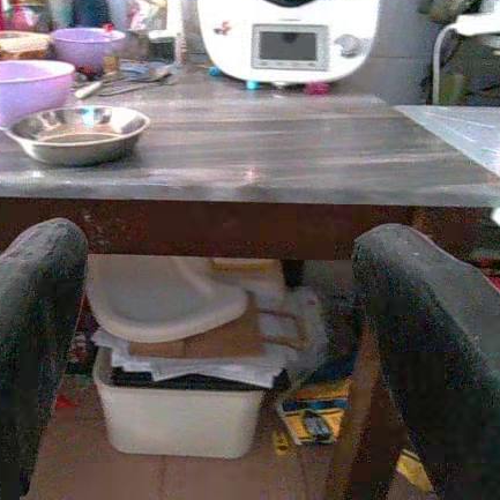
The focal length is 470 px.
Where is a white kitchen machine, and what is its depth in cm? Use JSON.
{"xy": [286, 12], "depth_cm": 77.0}
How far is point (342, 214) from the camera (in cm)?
43.6
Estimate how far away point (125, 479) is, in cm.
91.1
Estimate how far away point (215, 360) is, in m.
0.843
